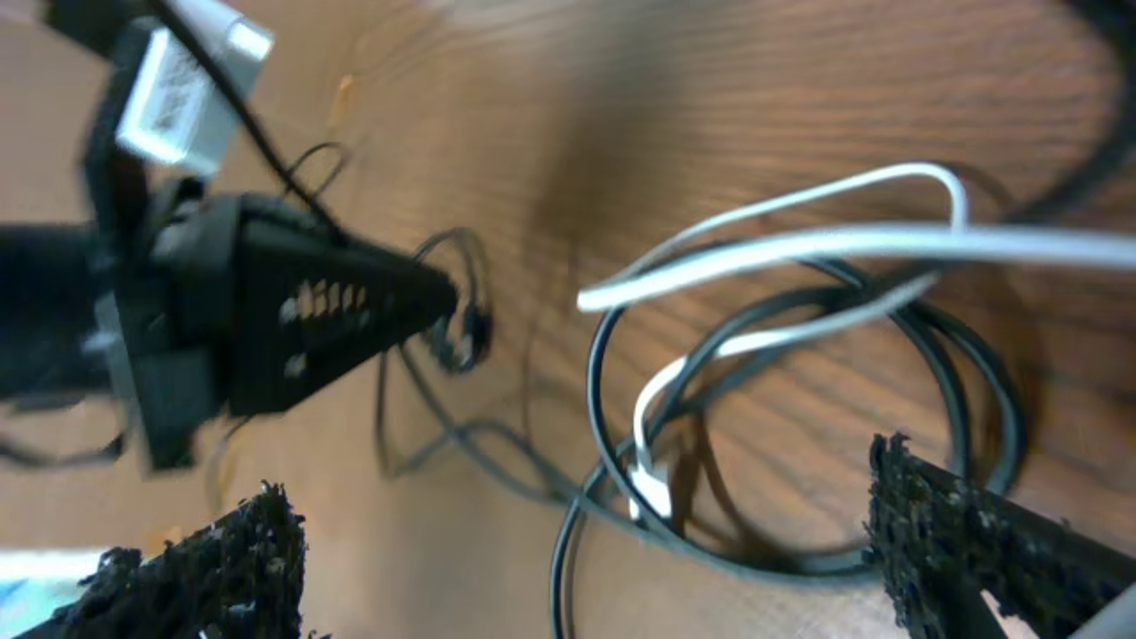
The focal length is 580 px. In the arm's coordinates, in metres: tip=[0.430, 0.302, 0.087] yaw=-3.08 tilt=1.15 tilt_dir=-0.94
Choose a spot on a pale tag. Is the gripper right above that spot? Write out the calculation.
Pale tag: pixel (178, 80)
Spot straight below the gripper: (838, 554)
Error right in the image ≈ -0.071 m
Error up in the image ≈ 0.110 m
Image right, in the arm's axes = (cos(yaw), sin(yaw)) = (cos(-3.08), sin(-3.08)) = (-0.998, -0.062)
Image up, in the arm's axes = (-sin(yaw), cos(yaw)) = (0.062, -0.998)
Move = error right * image right + error up * image up = -0.071 * (-0.998, -0.062) + 0.110 * (0.062, -0.998) = (0.078, -0.105) m
Goal = tip + move = (0.430, 0.302) + (0.078, -0.105) = (0.508, 0.197) m
Length of the move = sqrt(0.078^2 + (-0.105)^2) = 0.131 m
Lined up (within 0.02 m)? 0.131 >= 0.02, so no
